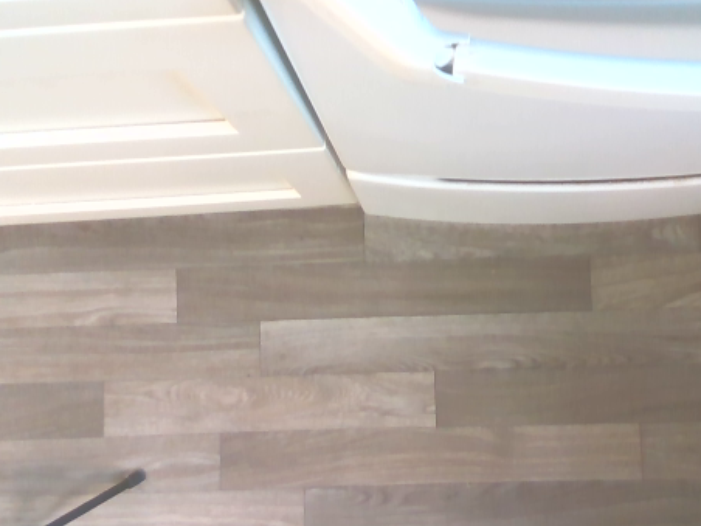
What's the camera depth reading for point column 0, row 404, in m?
It's about 1.120 m away.
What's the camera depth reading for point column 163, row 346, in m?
It's about 1.103 m away.
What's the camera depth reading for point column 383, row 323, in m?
It's about 1.079 m away.
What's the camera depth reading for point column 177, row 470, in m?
It's about 1.093 m away.
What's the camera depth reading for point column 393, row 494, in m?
It's about 1.067 m away.
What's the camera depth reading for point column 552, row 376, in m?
It's about 1.056 m away.
